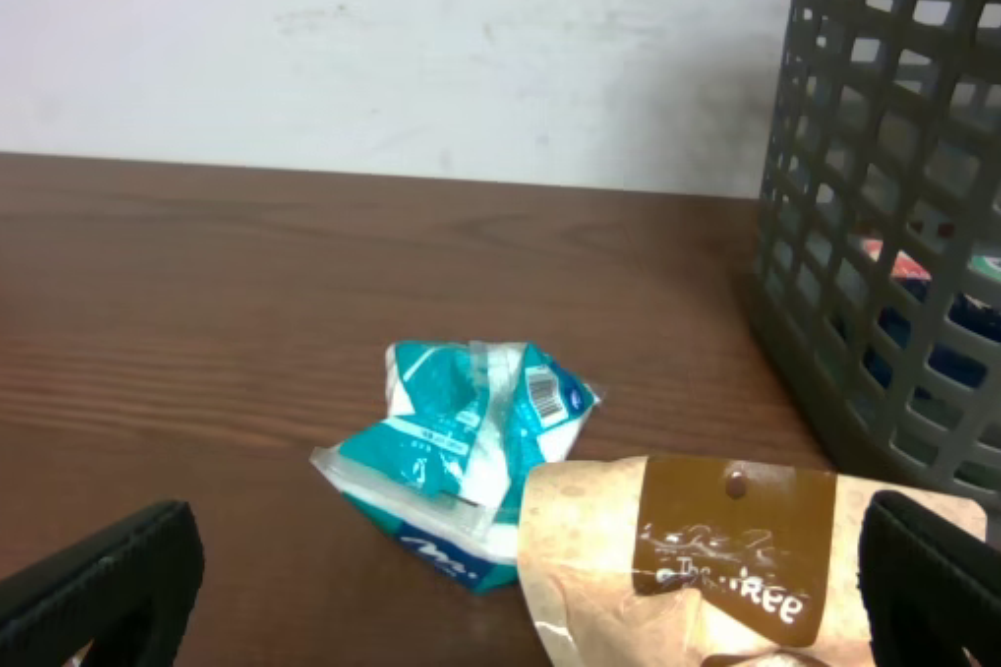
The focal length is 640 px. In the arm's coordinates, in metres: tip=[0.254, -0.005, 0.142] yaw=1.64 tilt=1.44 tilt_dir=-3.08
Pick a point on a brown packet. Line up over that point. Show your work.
Brown packet: at (687, 551)
Where the gripper would land: below the image
Offset right in the image ≈ 0.074 m
Offset up in the image ≈ 0.082 m
Image right, in the arm's axes = (cos(yaw), sin(yaw)) = (cos(1.64), sin(1.64)) = (-0.069, 0.998)
Image up, in the arm's axes = (-sin(yaw), cos(yaw)) = (-0.998, -0.069)
Move = offset right * image right + offset up * image up = 0.074 * (-0.069, 0.998) + 0.082 * (-0.998, -0.069) = (-0.087, 0.068) m
New position = tip + move = (0.254, -0.005) + (-0.087, 0.068) = (0.167, 0.063) m
Length of the move = sqrt((-0.087)^2 + 0.068^2) = 0.110 m
Lined up to begin with (within 0.02 m)? 0.110 >= 0.02, so no
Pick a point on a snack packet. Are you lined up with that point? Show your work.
Snack packet: at (490, 408)
Where the gripper would land: below the image
Offset right in the image ≈ 0.002 m
Offset up in the image ≈ 0.143 m
Image right, in the arm's axes = (cos(yaw), sin(yaw)) = (cos(1.64), sin(1.64)) = (-0.069, 0.998)
Image up, in the arm's axes = (-sin(yaw), cos(yaw)) = (-0.998, -0.069)
Move = offset right * image right + offset up * image up = 0.002 * (-0.069, 0.998) + 0.143 * (-0.998, -0.069) = (-0.143, -0.008) m
New position = tip + move = (0.254, -0.005) + (-0.143, -0.008) = (0.111, -0.013) m
Length of the move = sqrt((-0.143)^2 + (-0.008)^2) = 0.143 m
Lined up (within 0.02 m)? 0.143 >= 0.02, so no
